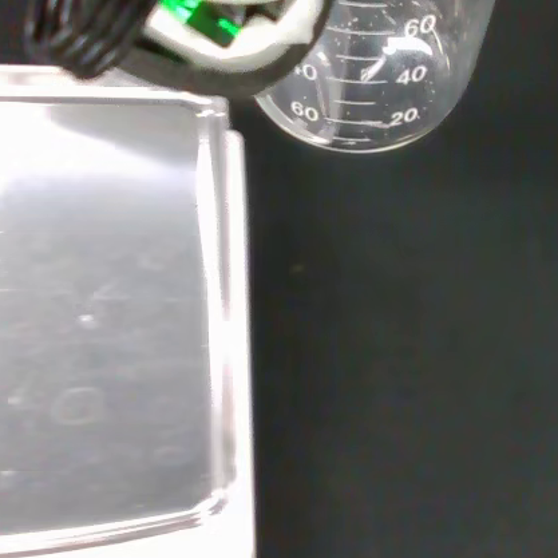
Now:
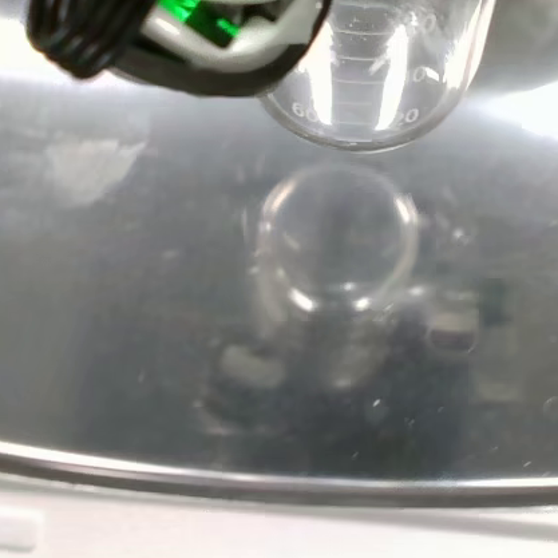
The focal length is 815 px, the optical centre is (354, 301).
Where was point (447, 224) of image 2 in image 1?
[77, 311]
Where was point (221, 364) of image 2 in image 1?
out of view
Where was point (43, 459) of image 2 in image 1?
out of view
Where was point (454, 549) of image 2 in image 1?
out of view
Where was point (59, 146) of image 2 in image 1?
out of view
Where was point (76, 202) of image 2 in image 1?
out of view
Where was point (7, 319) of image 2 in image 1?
out of view
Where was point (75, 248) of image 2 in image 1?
out of view
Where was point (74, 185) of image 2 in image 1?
out of view
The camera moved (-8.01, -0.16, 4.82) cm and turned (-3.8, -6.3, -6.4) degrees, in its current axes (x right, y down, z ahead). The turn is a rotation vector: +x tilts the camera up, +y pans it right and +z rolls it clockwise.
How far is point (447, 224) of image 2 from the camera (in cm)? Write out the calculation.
In image 1: (77, 311)
Lens distortion: small
Without the rotation = (77, 311) rotated by (3.8, 6.3, 6.4) degrees = (177, 232)
Parallax in x = 177 - 447 = -270 px
Pixels from centre = 177 - 354 = -177 px
Depth = (focal length * move right - pixels from centre * move ahead) / parallax = (815 * (-8.01) - (-177) * 4.82) / (-270) = (-6528.15 - (-853.14)) / (-270) = -5675.01 / (-270) = 21.0 cm
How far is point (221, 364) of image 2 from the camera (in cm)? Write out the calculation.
In image 1: out of view, so can't triangulate
Depth ≈ 19.3 cm
